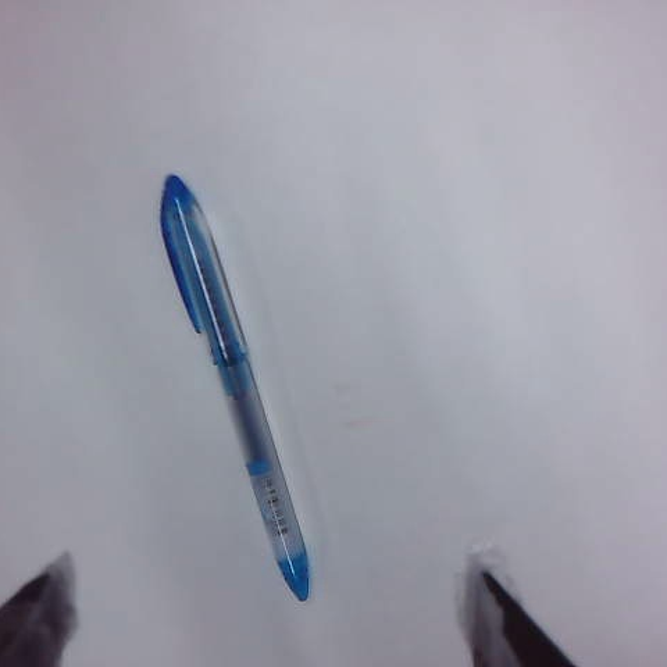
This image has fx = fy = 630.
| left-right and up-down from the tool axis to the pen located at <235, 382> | Left: 2.1 centimetres and down: 4.9 centimetres. |
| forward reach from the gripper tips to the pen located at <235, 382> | 11.6 centimetres. |
